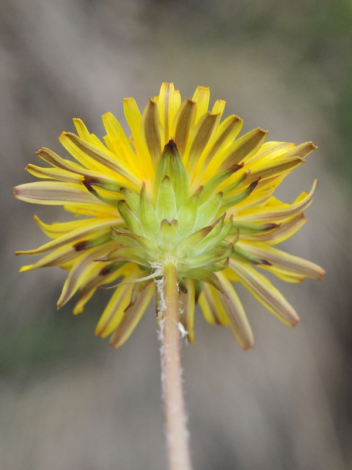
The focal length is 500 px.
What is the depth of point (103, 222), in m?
0.056
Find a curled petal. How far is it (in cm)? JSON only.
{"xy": [265, 292], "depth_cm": 6.0}
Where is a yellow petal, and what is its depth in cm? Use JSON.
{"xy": [73, 236], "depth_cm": 5.6}
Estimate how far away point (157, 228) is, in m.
0.050
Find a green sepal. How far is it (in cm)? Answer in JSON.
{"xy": [173, 173], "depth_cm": 5.0}
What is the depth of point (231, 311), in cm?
6.4
